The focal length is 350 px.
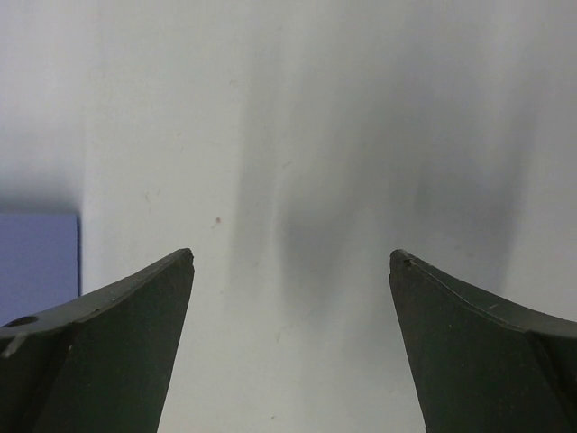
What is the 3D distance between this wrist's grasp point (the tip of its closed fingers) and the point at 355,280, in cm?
5.0

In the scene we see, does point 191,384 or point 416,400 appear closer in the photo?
point 416,400

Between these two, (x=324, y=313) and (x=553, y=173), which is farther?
(x=324, y=313)

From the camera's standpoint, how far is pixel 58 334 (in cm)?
6.6

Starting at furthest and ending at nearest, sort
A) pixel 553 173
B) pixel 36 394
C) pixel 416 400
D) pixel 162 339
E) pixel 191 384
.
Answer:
pixel 191 384, pixel 416 400, pixel 553 173, pixel 162 339, pixel 36 394

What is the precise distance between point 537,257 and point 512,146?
4.7 centimetres

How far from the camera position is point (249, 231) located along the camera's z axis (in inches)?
8.42

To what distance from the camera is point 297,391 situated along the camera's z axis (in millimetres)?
201

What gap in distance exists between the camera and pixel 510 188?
0.15 m

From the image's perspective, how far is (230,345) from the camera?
0.22 metres

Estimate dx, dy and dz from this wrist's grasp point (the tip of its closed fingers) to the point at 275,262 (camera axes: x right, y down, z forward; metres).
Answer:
(-0.009, 0.008, 0.056)

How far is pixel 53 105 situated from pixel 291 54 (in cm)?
24.5

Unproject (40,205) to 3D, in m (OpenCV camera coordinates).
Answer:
(-0.238, -0.013, 0.328)

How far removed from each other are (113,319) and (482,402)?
0.09 m

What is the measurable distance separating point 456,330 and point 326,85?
0.14 metres

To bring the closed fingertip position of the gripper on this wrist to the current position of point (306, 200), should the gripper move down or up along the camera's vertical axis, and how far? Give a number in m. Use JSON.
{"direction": "up", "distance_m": 0.027}

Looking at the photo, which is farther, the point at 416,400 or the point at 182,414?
the point at 182,414

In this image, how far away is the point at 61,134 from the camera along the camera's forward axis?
0.31m

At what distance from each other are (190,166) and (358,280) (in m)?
0.13

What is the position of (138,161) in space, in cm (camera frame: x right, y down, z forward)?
(-11.5, -4.2, 26.1)

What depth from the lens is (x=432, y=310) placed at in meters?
0.10

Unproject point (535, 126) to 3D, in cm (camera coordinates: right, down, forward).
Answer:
(10.0, -3.8, 14.3)

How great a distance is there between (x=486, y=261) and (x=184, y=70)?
21.4 centimetres

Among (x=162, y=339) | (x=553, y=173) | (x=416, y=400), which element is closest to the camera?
(x=162, y=339)

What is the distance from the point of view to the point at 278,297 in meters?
0.20

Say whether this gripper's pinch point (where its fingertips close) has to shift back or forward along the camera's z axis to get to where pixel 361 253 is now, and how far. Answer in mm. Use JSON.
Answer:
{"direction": "forward", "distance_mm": 31}

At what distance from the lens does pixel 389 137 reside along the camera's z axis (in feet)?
0.56
